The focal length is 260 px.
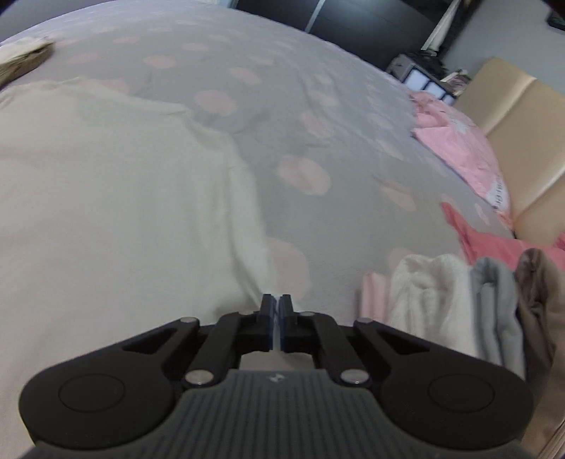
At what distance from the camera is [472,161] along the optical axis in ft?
2.025

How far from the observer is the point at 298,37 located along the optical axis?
881 mm

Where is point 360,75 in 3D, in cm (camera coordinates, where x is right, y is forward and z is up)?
(30.3, 80.9, 59.9)

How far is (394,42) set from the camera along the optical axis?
5.015 ft

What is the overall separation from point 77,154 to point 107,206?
0.090m

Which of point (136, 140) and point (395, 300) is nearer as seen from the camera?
point (395, 300)

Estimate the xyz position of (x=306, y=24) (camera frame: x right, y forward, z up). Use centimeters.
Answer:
(23.0, 161.4, 172.5)

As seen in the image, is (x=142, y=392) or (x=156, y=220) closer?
(x=142, y=392)

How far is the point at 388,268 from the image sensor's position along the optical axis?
28.7 centimetres

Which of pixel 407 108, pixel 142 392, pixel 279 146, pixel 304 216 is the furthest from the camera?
pixel 407 108

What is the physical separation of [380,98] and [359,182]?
21.42 inches

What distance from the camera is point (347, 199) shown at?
0.331 meters

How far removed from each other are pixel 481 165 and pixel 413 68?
89.7cm

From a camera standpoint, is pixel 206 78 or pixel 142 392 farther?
pixel 206 78

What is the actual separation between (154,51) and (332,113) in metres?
0.395

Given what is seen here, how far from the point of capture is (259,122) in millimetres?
359

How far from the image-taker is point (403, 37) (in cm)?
147.3

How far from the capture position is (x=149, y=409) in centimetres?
4.2

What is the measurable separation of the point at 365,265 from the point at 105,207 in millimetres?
267

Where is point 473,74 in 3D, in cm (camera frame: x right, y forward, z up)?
(123.4, 108.4, 103.7)

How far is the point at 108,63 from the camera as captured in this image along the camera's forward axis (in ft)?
1.090

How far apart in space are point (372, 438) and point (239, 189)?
25.7 centimetres

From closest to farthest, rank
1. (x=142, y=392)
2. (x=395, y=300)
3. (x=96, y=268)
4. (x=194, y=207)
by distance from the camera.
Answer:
(x=142, y=392) → (x=96, y=268) → (x=395, y=300) → (x=194, y=207)
